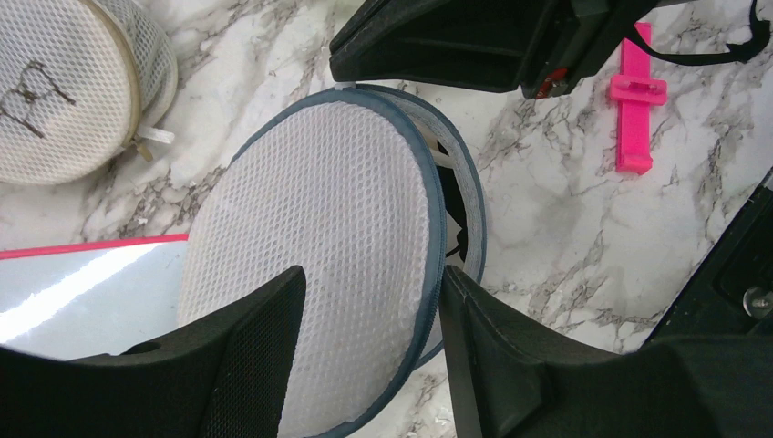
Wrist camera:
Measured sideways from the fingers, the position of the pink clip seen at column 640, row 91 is 9.5 in right.
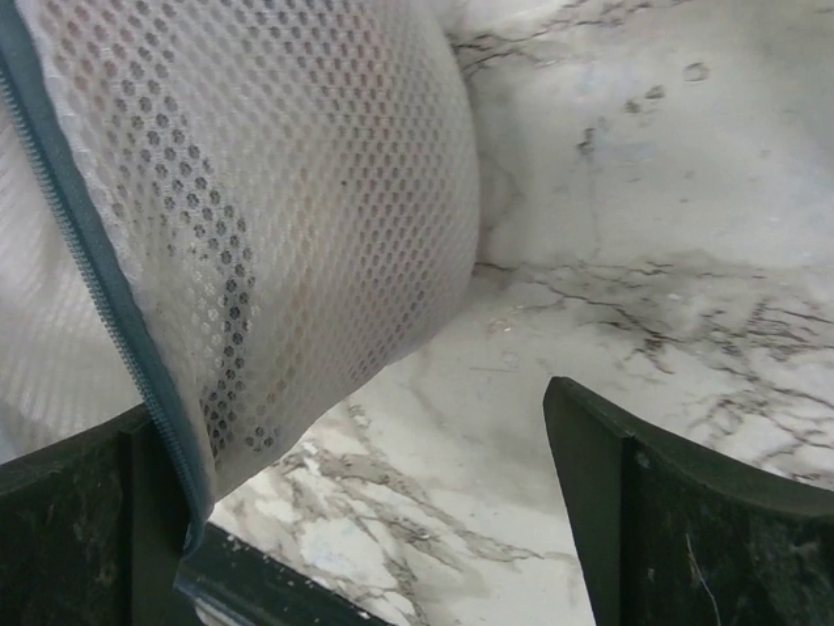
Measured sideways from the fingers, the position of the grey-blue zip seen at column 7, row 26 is 2.0 in left.
